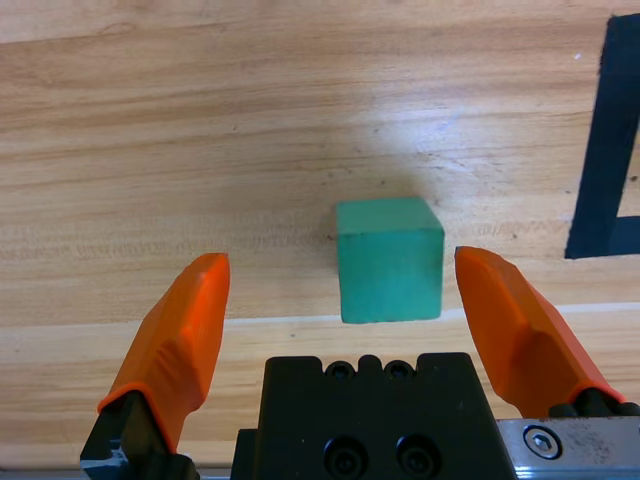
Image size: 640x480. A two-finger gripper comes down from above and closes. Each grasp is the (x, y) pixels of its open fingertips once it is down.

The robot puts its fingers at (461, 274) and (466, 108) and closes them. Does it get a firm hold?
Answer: No

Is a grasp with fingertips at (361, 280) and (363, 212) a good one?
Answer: No

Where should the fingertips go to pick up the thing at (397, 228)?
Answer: [[312, 250], [449, 245]]

